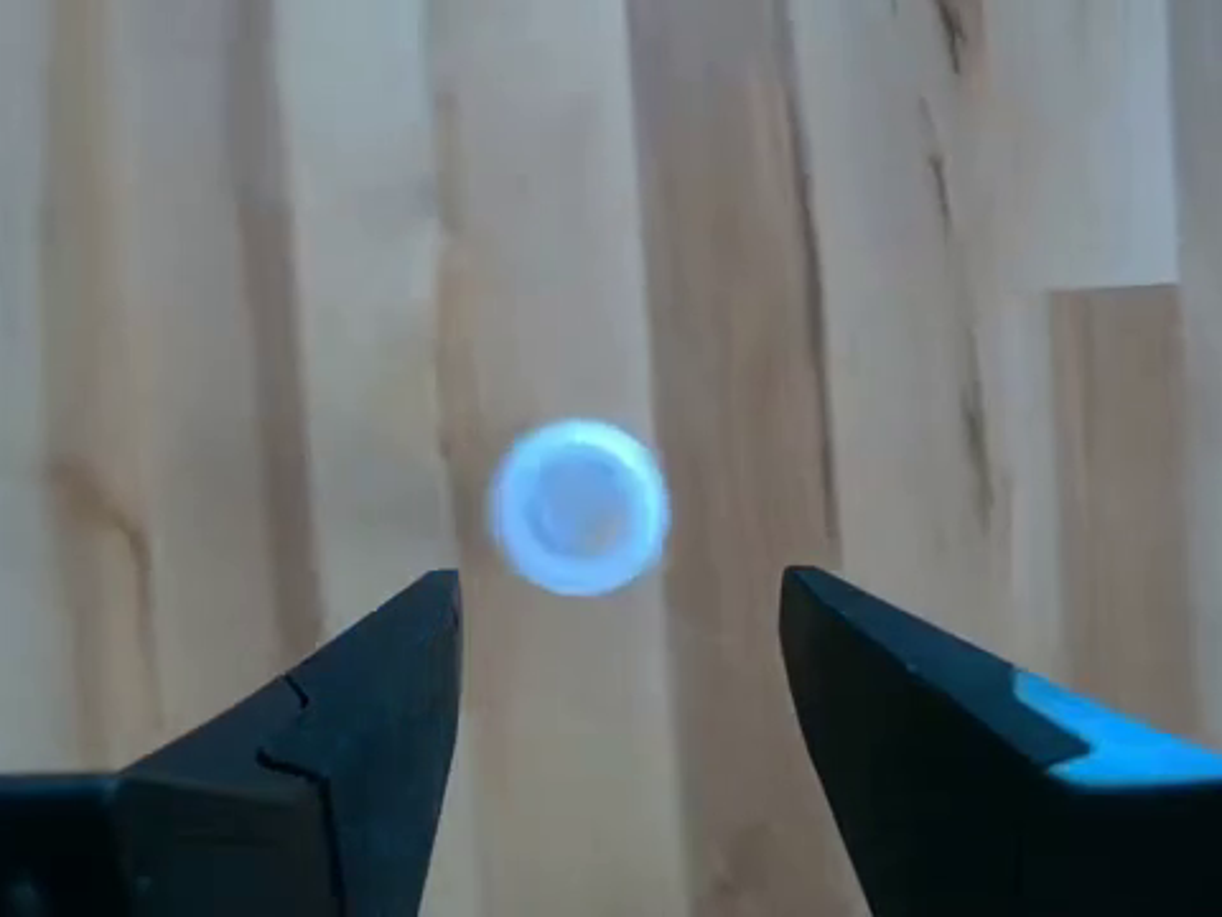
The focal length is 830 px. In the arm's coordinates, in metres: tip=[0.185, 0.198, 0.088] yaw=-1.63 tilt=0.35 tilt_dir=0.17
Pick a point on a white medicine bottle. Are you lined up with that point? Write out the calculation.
White medicine bottle: at (579, 510)
Where the gripper would land: (632, 527)
Error right in the picture ≈ -0.013 m
Error up in the picture ≈ 0.004 m
Picture right, in the arm's axes = (cos(yaw), sin(yaw)) = (cos(-1.63), sin(-1.63)) = (-0.059, -0.998)
Picture up, in the arm's axes = (-sin(yaw), cos(yaw)) = (0.998, -0.059)
Move = error right × picture right + error up × picture up = -0.013 × (-0.059, -0.998) + 0.004 × (0.998, -0.059) = (0.005, 0.013) m
Target = tip + move = (0.185, 0.198) + (0.005, 0.013) = (0.190, 0.211) m
Distance to move = √(0.005² + 0.013²) = 0.014 m
Lined up (within 0.02 m)? 0.014 < 0.02, so yes
